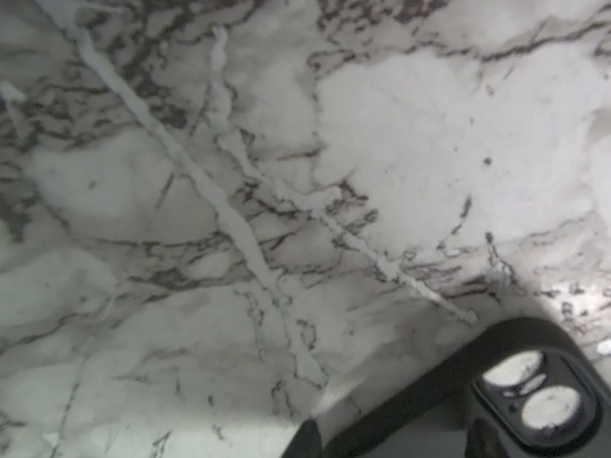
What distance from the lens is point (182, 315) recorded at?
0.10 metres

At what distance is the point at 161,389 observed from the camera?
109 millimetres

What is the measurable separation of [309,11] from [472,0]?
0.03m

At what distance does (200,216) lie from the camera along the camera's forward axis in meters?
0.09

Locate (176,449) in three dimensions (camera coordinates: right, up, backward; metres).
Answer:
(-0.031, -0.052, -0.114)

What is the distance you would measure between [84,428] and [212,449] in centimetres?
3.1

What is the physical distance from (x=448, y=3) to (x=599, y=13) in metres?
0.03

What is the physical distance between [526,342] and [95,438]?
0.11 metres

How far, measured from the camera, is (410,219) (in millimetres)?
86

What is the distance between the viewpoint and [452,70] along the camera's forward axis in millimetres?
75

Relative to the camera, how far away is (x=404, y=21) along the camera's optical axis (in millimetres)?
74

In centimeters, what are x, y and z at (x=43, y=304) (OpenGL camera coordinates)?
(-5.6, -1.5, -10.5)

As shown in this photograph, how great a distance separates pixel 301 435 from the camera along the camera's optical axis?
0.09 meters

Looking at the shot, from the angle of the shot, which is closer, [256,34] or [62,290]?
[256,34]

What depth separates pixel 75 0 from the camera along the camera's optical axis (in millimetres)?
82

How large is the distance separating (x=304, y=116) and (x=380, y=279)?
37 mm

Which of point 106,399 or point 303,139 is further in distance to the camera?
point 106,399

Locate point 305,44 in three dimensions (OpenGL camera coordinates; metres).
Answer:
(0.001, 0.033, -0.078)

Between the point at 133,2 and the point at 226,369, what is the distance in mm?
75

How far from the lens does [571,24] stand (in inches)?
2.72
